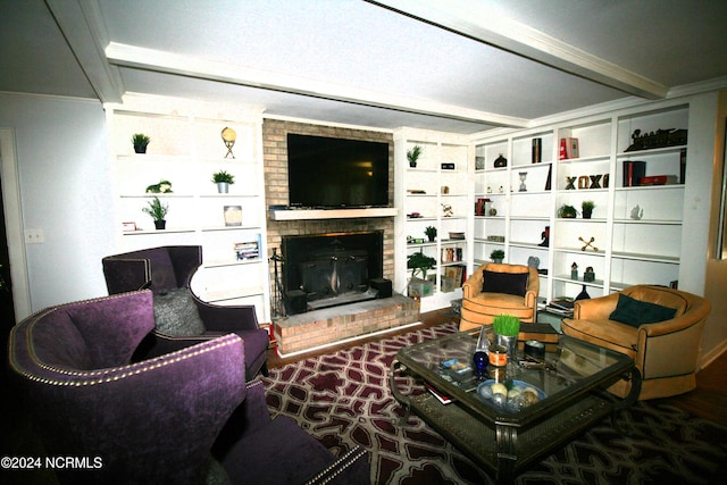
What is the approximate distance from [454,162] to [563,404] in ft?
13.5

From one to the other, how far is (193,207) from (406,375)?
2.70 meters

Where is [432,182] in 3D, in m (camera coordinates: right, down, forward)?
(1.07, -0.93, 5.08)

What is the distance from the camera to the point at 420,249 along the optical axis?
16.5 ft

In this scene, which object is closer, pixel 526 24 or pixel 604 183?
pixel 526 24

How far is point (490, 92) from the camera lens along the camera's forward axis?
3.17 meters

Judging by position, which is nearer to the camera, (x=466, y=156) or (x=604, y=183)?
(x=604, y=183)

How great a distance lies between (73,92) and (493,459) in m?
4.22

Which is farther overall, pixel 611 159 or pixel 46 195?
pixel 611 159

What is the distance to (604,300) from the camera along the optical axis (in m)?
3.12

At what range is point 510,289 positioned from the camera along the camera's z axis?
374 cm

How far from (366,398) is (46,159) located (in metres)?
3.55

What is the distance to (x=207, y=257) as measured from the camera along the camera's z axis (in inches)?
145

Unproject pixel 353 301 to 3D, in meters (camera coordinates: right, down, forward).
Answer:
(-0.13, 0.76, 4.24)

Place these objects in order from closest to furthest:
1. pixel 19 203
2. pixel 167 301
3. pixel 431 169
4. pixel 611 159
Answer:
pixel 167 301 < pixel 19 203 < pixel 611 159 < pixel 431 169

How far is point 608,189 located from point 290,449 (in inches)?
163

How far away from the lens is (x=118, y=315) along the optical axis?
1271 mm

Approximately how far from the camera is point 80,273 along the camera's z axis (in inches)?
125

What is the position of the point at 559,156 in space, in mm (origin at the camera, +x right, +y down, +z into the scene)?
(2472, -1089, 4129)

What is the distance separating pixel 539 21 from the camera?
1.95 metres

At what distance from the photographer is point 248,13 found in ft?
5.97

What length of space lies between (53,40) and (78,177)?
59.1 inches

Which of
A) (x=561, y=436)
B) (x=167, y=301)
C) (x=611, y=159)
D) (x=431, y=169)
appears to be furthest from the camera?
(x=431, y=169)
